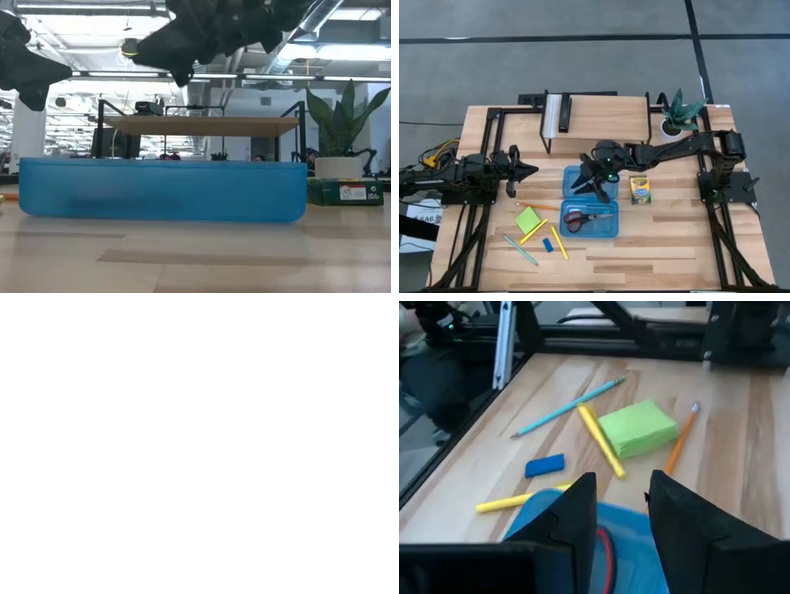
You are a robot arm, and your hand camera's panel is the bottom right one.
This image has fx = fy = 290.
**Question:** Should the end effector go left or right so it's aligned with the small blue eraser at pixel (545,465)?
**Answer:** Left!

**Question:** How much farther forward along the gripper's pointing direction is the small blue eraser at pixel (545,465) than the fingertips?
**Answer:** Something like 21.7 cm.

